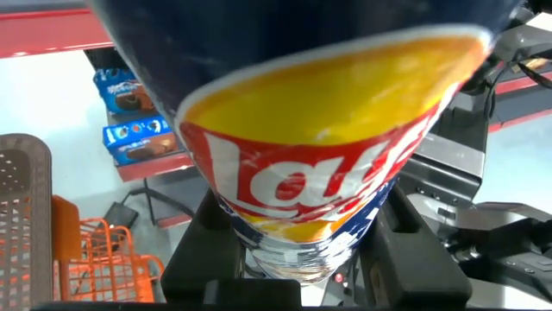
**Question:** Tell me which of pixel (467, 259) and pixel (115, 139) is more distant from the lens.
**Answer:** Pixel (115, 139)

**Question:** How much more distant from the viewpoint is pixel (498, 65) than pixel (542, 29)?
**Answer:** 0.071 m

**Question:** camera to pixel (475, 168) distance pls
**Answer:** 0.445 m

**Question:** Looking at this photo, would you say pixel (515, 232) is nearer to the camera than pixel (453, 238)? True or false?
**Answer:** True

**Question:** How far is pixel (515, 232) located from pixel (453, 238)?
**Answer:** 0.088 m

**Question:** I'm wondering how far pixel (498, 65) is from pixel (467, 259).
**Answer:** 0.322 m

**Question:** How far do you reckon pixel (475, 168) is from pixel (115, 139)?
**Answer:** 0.652 m

